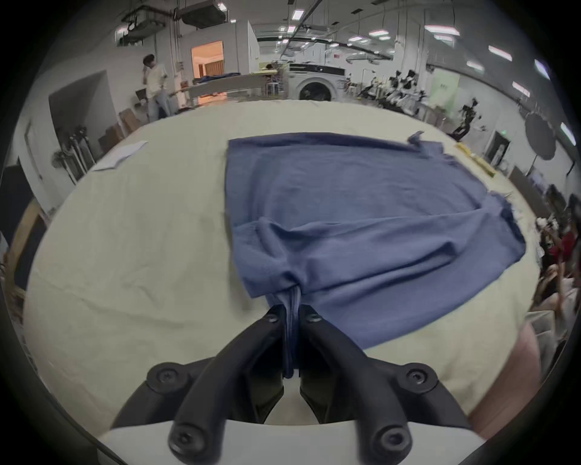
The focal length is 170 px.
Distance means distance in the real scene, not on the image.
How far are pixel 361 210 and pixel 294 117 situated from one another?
398 millimetres

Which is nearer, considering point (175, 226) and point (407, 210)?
point (175, 226)

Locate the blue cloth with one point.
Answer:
(292, 301)

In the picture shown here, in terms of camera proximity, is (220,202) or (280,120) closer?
(220,202)

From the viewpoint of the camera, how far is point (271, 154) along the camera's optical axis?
0.247 meters

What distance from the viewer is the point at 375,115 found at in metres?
0.577

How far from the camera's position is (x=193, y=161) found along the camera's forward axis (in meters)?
0.254

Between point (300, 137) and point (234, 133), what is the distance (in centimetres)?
16.8

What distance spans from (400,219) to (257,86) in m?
1.754

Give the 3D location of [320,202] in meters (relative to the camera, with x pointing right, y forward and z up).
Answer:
(0.037, 0.210, 0.038)

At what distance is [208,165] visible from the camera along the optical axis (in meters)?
0.243

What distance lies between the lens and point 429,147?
0.332 m

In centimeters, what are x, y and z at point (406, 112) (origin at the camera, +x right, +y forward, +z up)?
(305.0, 309.1, 316.3)

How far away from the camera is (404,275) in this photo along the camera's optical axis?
6.13 inches

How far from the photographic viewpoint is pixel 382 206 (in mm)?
201

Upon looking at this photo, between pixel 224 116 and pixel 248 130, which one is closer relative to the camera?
pixel 248 130

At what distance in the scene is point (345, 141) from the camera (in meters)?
0.278

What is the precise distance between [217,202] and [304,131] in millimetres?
274
